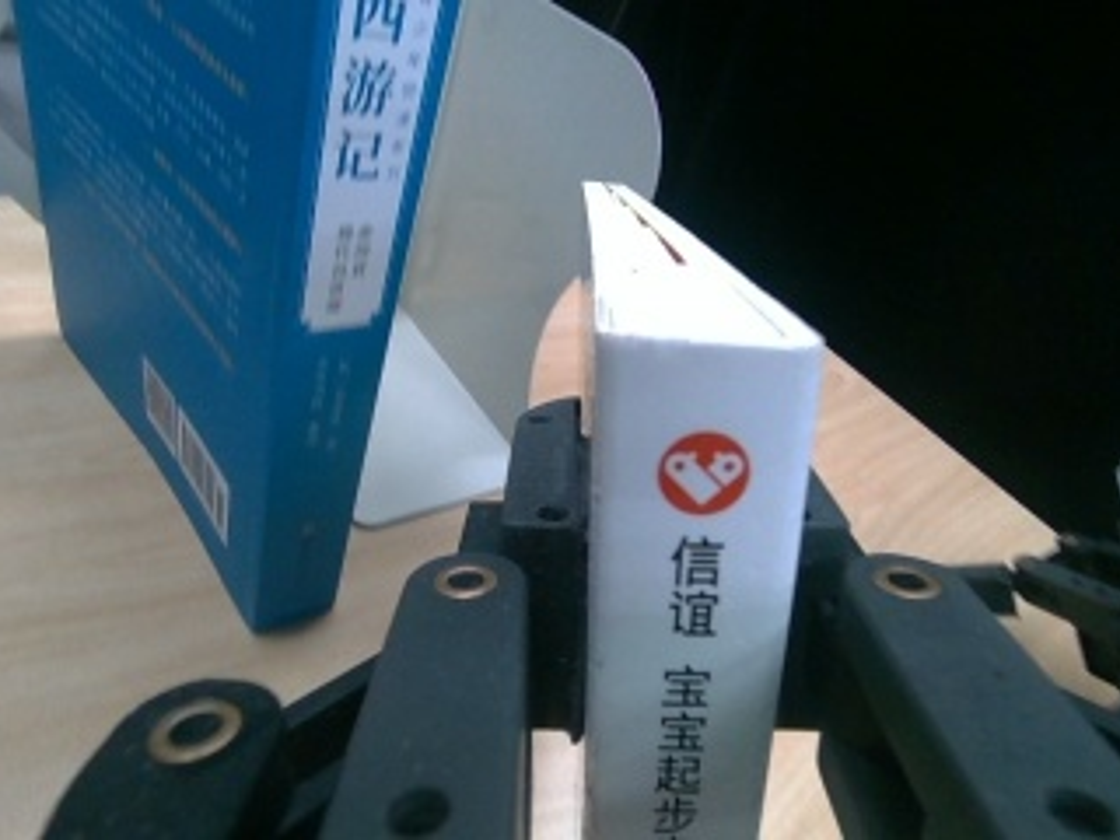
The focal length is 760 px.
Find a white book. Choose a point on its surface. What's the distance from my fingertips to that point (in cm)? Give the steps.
Where the fingertips would meet: at (630, 470), depth ~ 11.4 cm
White book: at (705, 393), depth ~ 6.5 cm
Forward = object depth - fingertip depth = 6.5 - 11.4 = -4.9 cm
Right of the fingertips ~ 0.2 cm
Down from the fingertips ~ -1.0 cm
Total distance = sqrt(forward**2 + right**2 + down**2) = sqrt((-4.9)**2 + 0.2**2 + (-1.0)**2) = 5.0 cm
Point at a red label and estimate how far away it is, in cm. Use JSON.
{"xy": [705, 463], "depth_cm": 6.7}
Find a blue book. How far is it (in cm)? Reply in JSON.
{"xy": [232, 113], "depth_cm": 16.0}
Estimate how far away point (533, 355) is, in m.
0.325
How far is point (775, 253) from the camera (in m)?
1.403
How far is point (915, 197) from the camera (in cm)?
115.7
